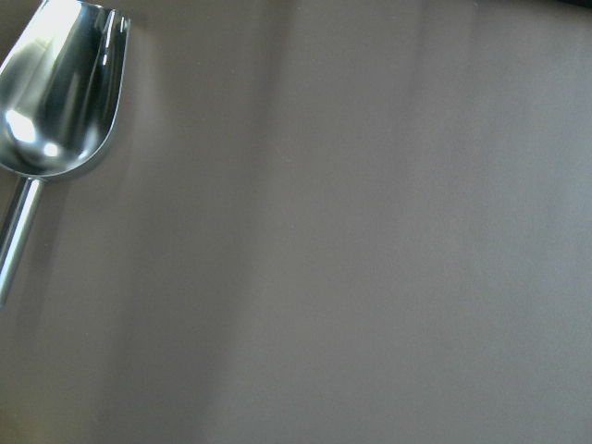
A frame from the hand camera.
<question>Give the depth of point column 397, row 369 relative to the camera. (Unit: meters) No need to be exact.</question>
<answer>0.33</answer>
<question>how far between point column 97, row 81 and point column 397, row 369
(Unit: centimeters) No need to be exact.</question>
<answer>32</answer>
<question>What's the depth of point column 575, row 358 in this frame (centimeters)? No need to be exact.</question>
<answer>33</answer>
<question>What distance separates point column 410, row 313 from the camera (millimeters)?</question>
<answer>332</answer>
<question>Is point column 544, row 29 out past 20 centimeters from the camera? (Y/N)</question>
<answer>Y.</answer>
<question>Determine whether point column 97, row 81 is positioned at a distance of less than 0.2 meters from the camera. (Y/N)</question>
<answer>N.</answer>
